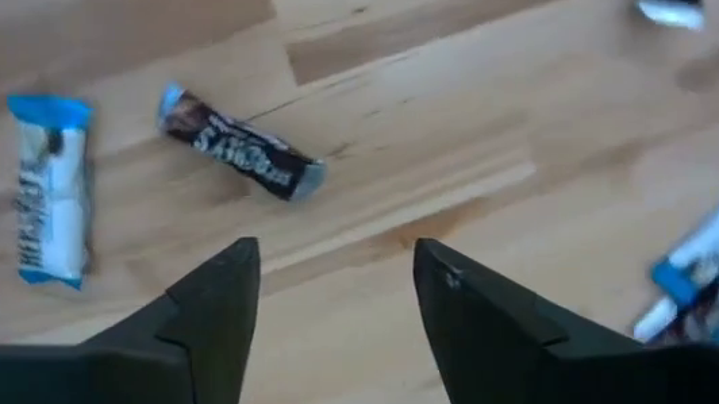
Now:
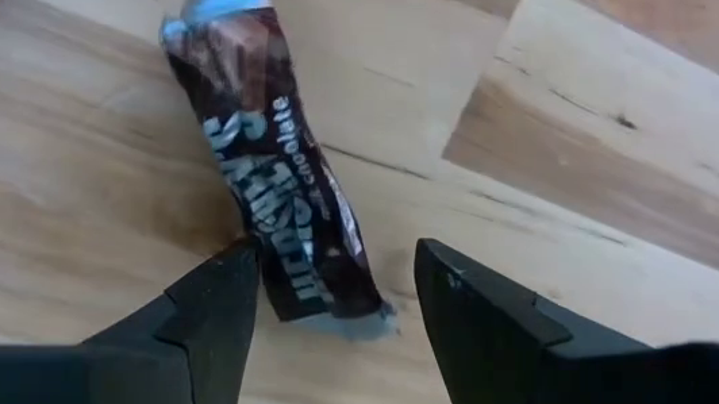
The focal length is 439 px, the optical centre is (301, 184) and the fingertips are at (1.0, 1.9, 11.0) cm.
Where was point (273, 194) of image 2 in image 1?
[238, 151]
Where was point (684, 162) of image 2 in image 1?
[400, 3]
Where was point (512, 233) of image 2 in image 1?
[357, 91]
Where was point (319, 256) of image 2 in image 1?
[274, 161]
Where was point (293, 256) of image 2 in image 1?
[268, 170]
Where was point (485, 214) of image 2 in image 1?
[339, 91]
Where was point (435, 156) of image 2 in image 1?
[295, 87]
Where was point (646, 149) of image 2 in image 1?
[377, 12]
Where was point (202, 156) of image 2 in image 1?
[205, 162]
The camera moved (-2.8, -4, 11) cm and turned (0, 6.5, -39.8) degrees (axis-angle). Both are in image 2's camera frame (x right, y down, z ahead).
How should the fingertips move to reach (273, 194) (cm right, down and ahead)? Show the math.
Same point in image 1: (238, 151)
Lens distortion: small
Corrected for the turn = (238, 151) rotated by (0, -6.5, 39.8) degrees = (227, 100)
Parallax in y = 100 - 194 = -94 px
Pixels from centre = 100 - 184 = -84 px
Depth = (focal length * move down - pixels from centre * move ahead) / parallax = (439 * (-4) - (-84) * 11) / (-94) = (-1756 - (-924)) / (-94) = -832 / (-94) = 8.9 cm
Right of the camera = (x - centre x) * depth / focal length = (273 - 301) * 8.9 / 439 = -0.6 cm
Down from the camera = (y - centre y) * depth / focal length = (194 - 184) * 8.9 / 439 = 0.2 cm
Offset = (right, down, depth) - fingertips = (-0.6, 0.2, 8.9) - (1.0, 1.9, 11.0) = (-1.6, -1.7, -2.1) cm
Would closing now pinch that exact spot? no
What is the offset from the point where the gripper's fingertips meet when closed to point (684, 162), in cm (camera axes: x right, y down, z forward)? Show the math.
Same point in image 1: (400, 3)
Lens distortion: small
Corrected for the turn = (400, 3) rotated by (0, -6.5, 39.8) degrees = (442, 94)
Parallax in x = 442 - 684 = -242 px
Pixels from centre = 442 - 301 = 141 px
Depth = (focal length * move right - pixels from centre * move ahead) / parallax = (439 * (-2.8) - 141 * 11) / (-242) = (-1229.2 - 1551) / (-242) = -2780.2 / (-242) = 11.5 cm
Right of the camera ~ 10.2 cm
Down from the camera ~ -0.6 cm
Offset = (right, down, depth) - fingertips = (10.2, -0.6, 11.5) - (1.0, 1.9, 11.0) = (9.2, -2.5, 0.5) cm
Would closing now pinch that exact spot? no
